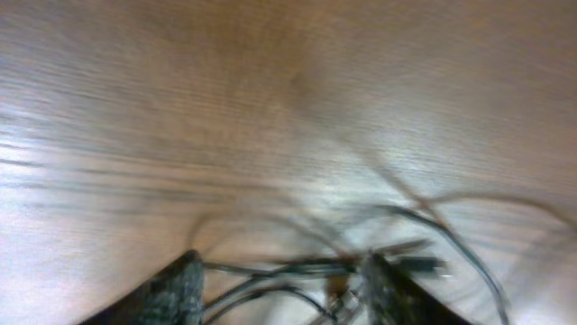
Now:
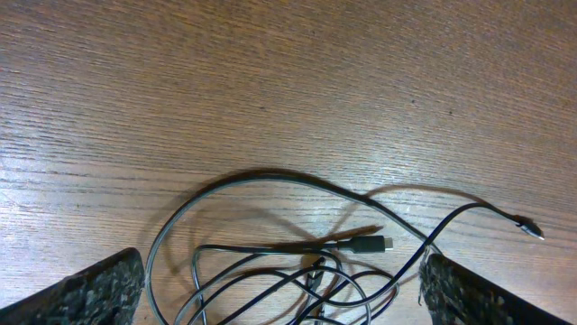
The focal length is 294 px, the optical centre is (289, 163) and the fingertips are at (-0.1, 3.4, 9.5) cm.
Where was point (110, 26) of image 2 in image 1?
out of view
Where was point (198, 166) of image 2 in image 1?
[199, 158]
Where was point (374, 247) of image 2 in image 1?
[422, 269]
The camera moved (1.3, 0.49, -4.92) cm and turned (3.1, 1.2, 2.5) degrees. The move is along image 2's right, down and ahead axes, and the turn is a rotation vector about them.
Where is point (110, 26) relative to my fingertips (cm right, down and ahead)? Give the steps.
Match in image 1: out of view, so can't triangulate
Depth by eye ≈ 12.6 cm
Right of the camera = (x - centre x) × depth / focal length = (110 - 289) × 12.6 / 294 = -7.7 cm
Down from the camera = (y - centre y) × depth / focal length = (26 - 163) × 12.6 / 294 = -5.9 cm
From the fingertips = (right, down, depth) - fingertips = (-7.7, -5.9, 12.6) - (-0.1, 3.4, 9.5) = (-7.6, -9.3, 3.1) cm
Between the fingers? no
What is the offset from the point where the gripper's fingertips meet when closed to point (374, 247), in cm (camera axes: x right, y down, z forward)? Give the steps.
Match in image 1: (422, 269)
Lens distortion: small
Corrected for the turn = (422, 269) rotated by (-3.1, -1.2, -2.5) degrees = (422, 280)
Shift in x = 422 - 374 = 48 px
Pixels from centre = 422 - 289 = 133 px
Depth = (focal length × move right - pixels from centre × move ahead) / shift = (294 × 1.3 - 133 × (-4.92)) / 48 = (382.2 - (-654.36)) / 48 = 1036.56 / 48 = 21.6 cm
Right of the camera = (x - centre x) × depth / focal length = (374 - 289) × 21.6 / 294 = 6.2 cm
Down from the camera = (y - centre y) × depth / focal length = (247 - 163) × 21.6 / 294 = 6.2 cm
From the fingertips = (right, down, depth) - fingertips = (6.2, 6.2, 21.6) - (-0.1, 3.4, 9.5) = (6.3, 2.8, 12.1) cm
Between the fingers? no
